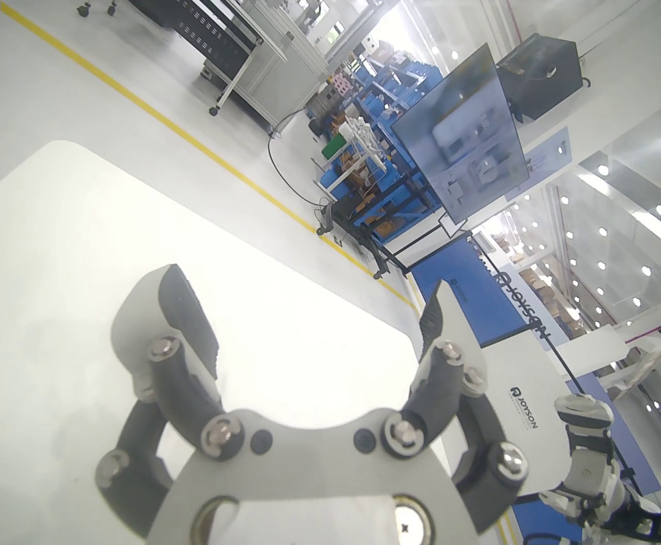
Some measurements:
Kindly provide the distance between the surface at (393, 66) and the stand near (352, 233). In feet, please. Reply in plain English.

Around 13.2 feet, point to point.

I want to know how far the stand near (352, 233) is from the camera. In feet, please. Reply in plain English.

It's 9.3 feet away.

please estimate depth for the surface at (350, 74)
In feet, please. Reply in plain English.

Looks like 18.1 feet.

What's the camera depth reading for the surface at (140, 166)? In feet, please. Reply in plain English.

Looks like 4.3 feet.

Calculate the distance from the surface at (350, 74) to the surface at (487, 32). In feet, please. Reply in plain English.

I get 9.2 feet.

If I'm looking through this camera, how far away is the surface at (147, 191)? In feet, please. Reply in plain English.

1.2 feet or so.

